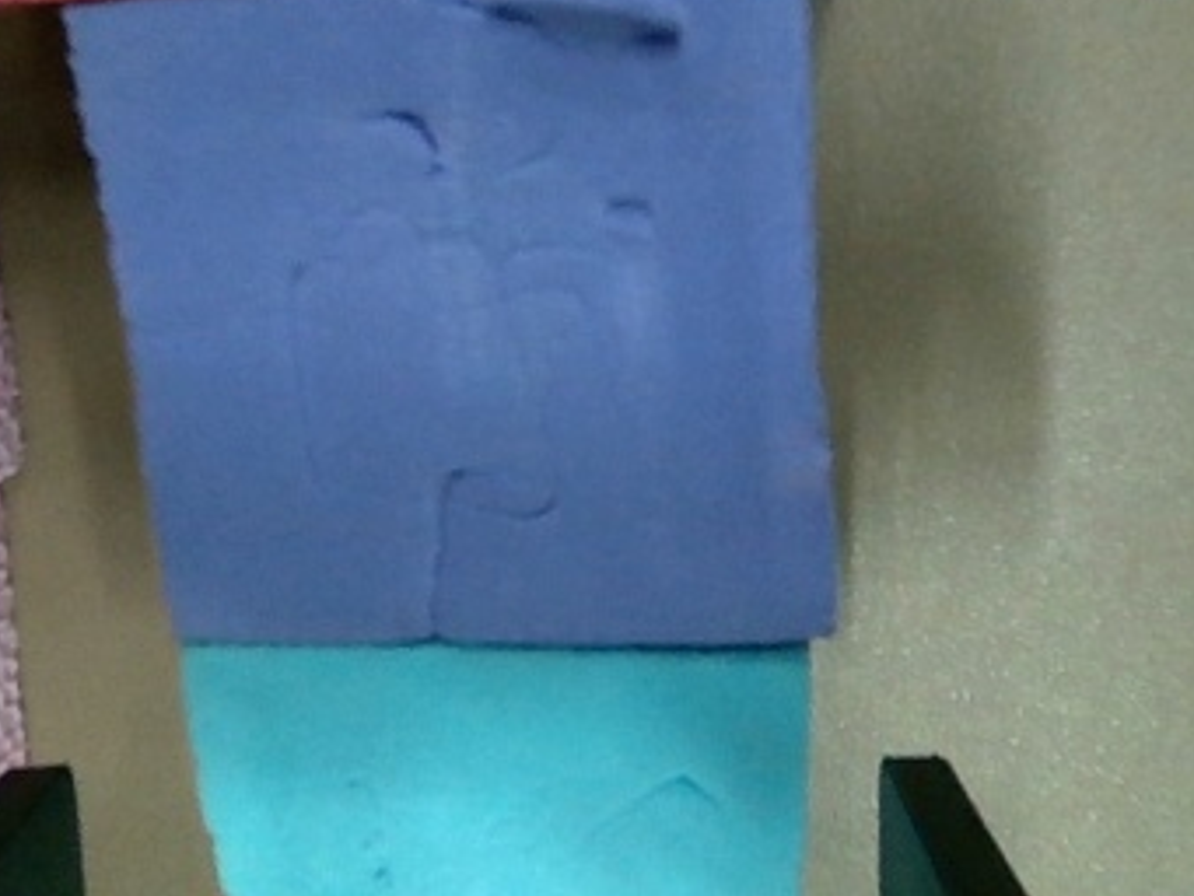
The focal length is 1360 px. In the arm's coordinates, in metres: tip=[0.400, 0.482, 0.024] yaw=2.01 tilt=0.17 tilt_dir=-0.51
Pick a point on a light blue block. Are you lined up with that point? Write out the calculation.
Light blue block: pixel (512, 883)
Going straight down, the gripper lands at: (483, 782)
Error right in the picture ≈ 0.009 m
Error up in the picture ≈ 0.012 m (measured in the arm's xy plane; from this camera angle, the point appears below the landing spot)
Picture right, in the arm's axes = (cos(yaw), sin(yaw)) = (cos(2.01), sin(2.01)) = (-0.425, 0.905)
Picture up, in the arm's axes = (-sin(yaw), cos(yaw)) = (-0.905, -0.425)
Move = error right × picture right + error up × picture up = 0.009 × (-0.425, 0.905) + 0.012 × (-0.905, -0.425) = (-0.015, 0.003) m
Goal = tip + move = (0.400, 0.482) + (-0.015, 0.003) = (0.385, 0.485) m
Length of the move = √((-0.015)² + 0.003²) = 0.015 m
Lined up (within 0.02 m)? 0.015 < 0.02, so yes
